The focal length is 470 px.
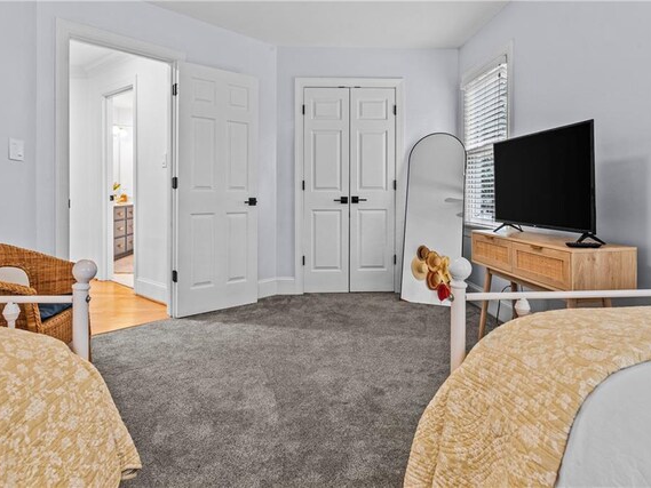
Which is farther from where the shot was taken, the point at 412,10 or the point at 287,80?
the point at 287,80

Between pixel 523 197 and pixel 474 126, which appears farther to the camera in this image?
pixel 474 126

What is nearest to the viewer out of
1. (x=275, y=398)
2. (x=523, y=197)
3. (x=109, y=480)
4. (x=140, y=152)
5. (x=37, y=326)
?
(x=109, y=480)

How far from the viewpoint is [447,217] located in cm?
447

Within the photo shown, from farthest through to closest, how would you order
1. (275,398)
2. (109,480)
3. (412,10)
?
1. (412,10)
2. (275,398)
3. (109,480)

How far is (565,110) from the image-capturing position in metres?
3.07

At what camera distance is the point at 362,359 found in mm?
2895

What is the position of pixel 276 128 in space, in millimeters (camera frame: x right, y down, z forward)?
(-504, -1181, 4821)

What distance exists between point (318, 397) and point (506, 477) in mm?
1478

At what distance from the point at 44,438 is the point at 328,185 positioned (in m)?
4.18

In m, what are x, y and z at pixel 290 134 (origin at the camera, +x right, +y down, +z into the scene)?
(-0.37, -1.14, 4.89)

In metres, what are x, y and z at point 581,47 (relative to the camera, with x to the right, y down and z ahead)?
(1.55, -1.19, 2.89)

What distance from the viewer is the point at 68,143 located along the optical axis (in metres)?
3.27

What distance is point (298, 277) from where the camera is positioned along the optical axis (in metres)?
4.94

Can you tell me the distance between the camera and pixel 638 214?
96.5 inches

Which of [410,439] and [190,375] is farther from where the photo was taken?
[190,375]

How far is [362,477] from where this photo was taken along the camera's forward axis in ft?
5.42

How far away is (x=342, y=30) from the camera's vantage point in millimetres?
4362

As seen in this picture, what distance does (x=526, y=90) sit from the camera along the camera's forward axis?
140 inches

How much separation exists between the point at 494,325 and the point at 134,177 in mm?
3786

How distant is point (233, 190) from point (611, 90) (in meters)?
2.96

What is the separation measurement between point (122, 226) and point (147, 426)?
5.98m

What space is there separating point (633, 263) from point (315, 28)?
3.29 m
